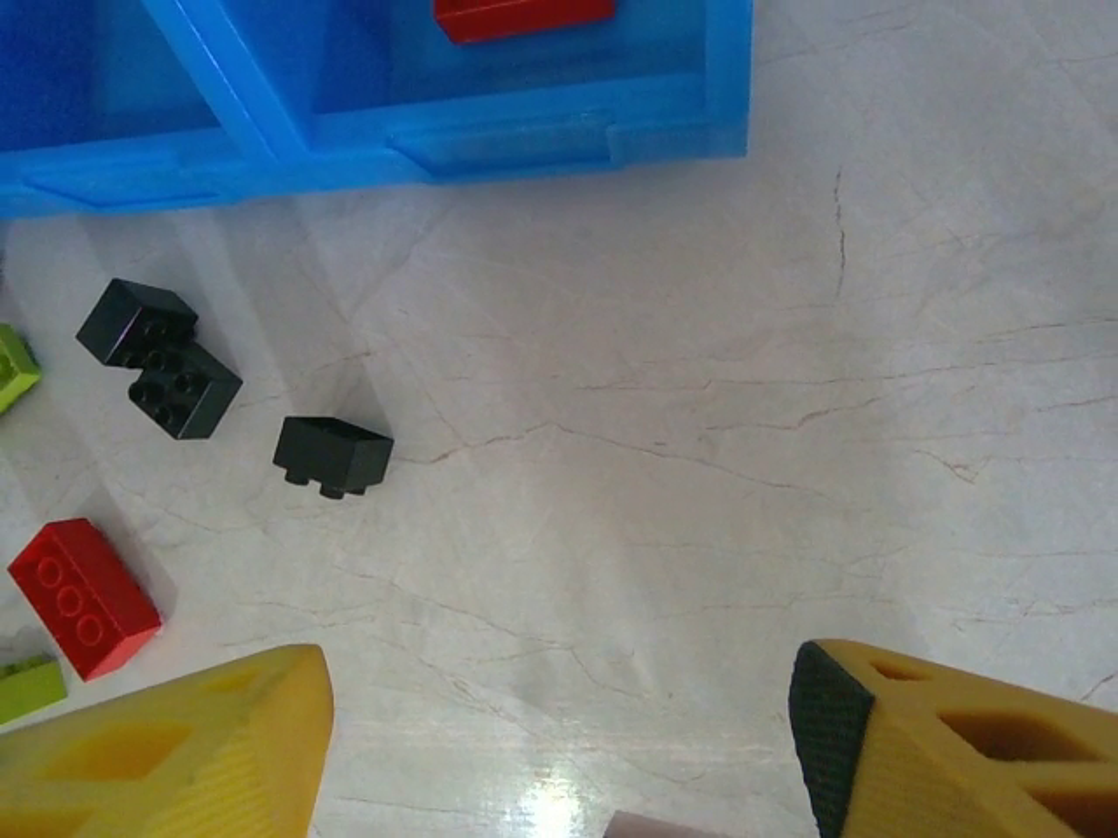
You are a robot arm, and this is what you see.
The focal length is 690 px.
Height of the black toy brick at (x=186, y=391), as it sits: 2.3 cm
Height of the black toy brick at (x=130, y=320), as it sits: 3.2 cm
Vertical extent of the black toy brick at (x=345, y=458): 3.2 cm
